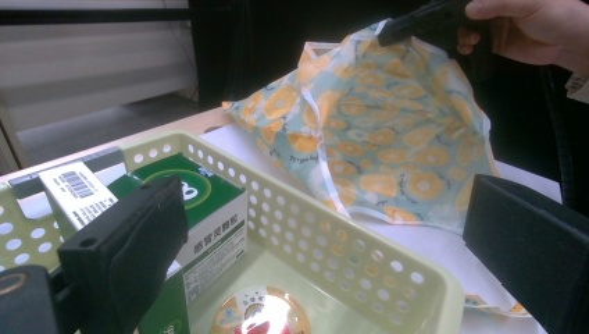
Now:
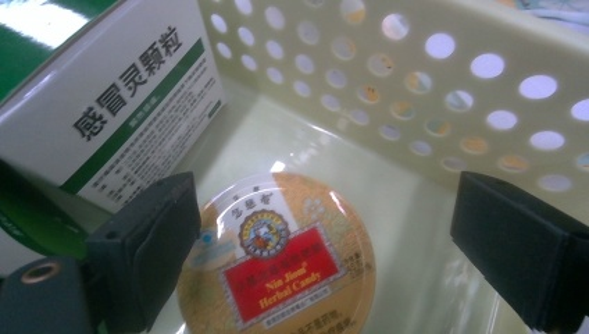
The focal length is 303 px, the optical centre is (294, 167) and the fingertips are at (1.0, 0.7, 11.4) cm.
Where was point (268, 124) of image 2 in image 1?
[266, 266]
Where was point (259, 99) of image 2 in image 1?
[264, 252]
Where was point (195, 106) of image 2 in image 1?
[232, 249]
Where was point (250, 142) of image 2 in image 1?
[255, 274]
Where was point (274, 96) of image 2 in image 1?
[272, 251]
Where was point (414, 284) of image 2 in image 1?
out of view
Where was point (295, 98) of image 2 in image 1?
[283, 253]
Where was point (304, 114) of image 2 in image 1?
[287, 263]
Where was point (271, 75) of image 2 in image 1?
[273, 240]
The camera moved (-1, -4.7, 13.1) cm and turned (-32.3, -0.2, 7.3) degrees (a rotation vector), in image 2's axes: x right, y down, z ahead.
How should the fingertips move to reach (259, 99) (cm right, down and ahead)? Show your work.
In image 1: (264, 252)
Lens distortion: small, but there's too little parallax to triangulate reliably
Depth by eye ~ 16.0 cm
Right of the camera = (x - centre x) * depth / focal length = (259 - 294) * 16.0 / 303 = -1.8 cm
Down from the camera = (y - centre y) * depth / focal length = (99 - 167) * 16.0 / 303 = -3.6 cm
Offset = (right, down, depth) - fingertips = (-1.8, -3.6, 16.0) - (1.0, 0.7, 11.4) = (-2.8, -4.3, 4.6) cm
Between the fingers? no
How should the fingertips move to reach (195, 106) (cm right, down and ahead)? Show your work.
In image 1: (232, 249)
Lens distortion: small
With the camera's turn undone = (232, 249) rotated by (32.3, 0.2, -7.3) degrees = (233, 81)
Shift in x = 233 - 195 = 38 px
Pixels from centre = 233 - 294 = -61 px
Depth = (focal length * move right - pixels from centre * move ahead) / shift = (303 * (-1) - (-61) * 13.1) / 38 = (-303 - (-799.1)) / 38 = 496.1 / 38 = 13.1 cm
Right of the camera = (x - centre x) * depth / focal length = (195 - 294) * 13.1 / 303 = -4.3 cm
Down from the camera = (y - centre y) * depth / focal length = (106 - 167) * 13.1 / 303 = -2.6 cm
Offset = (right, down, depth) - fingertips = (-4.3, -2.6, 13.1) - (1.0, 0.7, 11.4) = (-5.3, -3.3, 1.7) cm
Between the fingers? no
